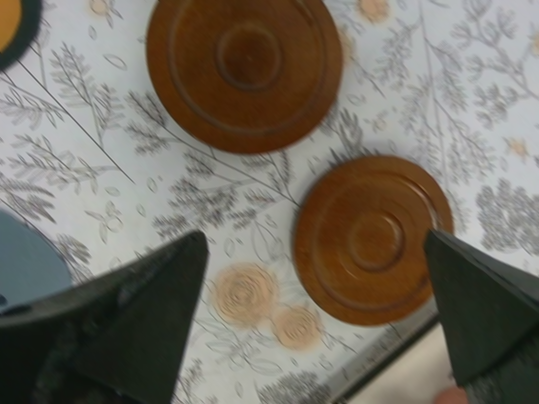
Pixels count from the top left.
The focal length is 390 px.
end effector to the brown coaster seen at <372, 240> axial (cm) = 5.6
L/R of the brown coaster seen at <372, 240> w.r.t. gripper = right
